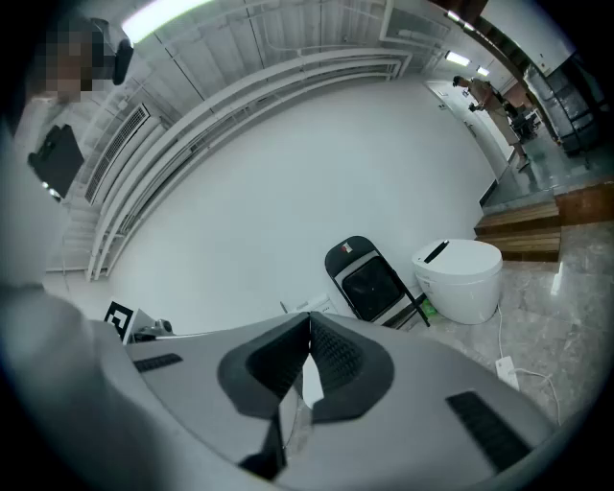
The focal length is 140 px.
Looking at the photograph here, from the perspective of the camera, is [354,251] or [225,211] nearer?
[354,251]

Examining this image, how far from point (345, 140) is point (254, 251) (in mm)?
1450

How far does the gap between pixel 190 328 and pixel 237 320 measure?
721 millimetres

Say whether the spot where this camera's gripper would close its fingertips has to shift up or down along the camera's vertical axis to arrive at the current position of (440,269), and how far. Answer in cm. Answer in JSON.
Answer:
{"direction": "down", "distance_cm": 11.7}

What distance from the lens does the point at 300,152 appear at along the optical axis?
4.342ft

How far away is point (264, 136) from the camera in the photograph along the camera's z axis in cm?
136.9

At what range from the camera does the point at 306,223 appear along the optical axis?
127.0 cm

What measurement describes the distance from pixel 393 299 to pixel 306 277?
2.490ft

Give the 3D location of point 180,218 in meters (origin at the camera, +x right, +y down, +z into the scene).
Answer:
(-1.474, -0.287, 1.368)

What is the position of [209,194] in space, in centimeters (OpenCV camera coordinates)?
(-105.4, -52.7, 135.7)

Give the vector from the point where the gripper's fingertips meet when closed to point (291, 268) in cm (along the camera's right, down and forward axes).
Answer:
(-12.9, 17.8, 114.0)

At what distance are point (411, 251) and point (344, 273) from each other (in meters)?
0.68

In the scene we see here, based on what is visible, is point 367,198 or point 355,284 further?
point 367,198

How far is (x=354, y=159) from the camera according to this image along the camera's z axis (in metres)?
1.28

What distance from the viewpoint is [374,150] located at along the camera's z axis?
126.7 centimetres

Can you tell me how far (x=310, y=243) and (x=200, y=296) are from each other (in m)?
1.28

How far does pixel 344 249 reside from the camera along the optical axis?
116.7cm

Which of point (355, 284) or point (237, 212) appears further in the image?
point (237, 212)

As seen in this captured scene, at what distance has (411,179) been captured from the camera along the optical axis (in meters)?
1.22

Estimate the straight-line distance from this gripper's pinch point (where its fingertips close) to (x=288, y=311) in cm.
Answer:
124.8

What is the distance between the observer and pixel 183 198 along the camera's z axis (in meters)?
1.39

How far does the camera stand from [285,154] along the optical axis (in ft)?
4.38

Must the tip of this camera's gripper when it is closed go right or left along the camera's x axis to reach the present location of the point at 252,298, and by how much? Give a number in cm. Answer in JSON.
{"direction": "left", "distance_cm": 49.3}

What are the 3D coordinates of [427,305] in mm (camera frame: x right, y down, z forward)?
(1064, 555, 998)

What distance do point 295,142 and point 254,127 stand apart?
22.98 inches
